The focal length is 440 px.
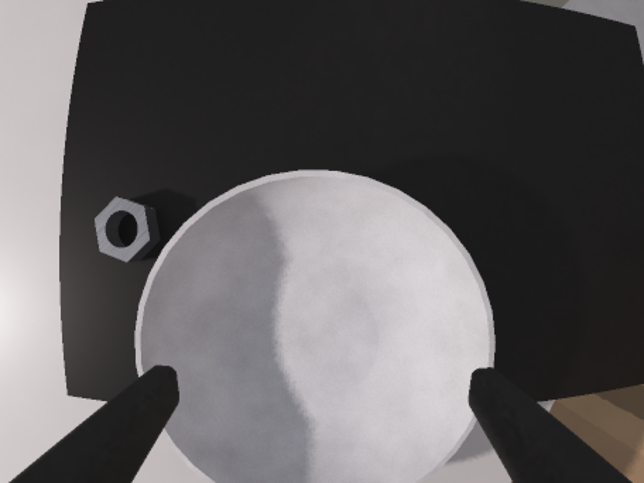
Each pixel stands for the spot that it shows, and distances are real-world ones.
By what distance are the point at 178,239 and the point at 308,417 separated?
12.3 centimetres

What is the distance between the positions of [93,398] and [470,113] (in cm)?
29.0

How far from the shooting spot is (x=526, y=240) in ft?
0.798

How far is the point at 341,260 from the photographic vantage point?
237 millimetres

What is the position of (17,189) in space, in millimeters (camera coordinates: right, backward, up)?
(-202, -243, 33)

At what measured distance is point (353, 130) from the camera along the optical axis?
243mm

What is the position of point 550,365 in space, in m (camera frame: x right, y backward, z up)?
(0.142, -0.242, -0.078)

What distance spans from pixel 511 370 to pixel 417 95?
0.174 m

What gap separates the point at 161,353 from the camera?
210mm

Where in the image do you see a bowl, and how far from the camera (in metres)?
(317, 342), 0.238 metres

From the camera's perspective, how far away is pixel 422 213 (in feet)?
0.652

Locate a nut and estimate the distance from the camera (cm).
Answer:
(112, 229), 23.4 cm

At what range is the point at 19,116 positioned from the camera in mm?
243

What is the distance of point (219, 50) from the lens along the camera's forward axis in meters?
0.243

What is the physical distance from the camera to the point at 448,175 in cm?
24.3
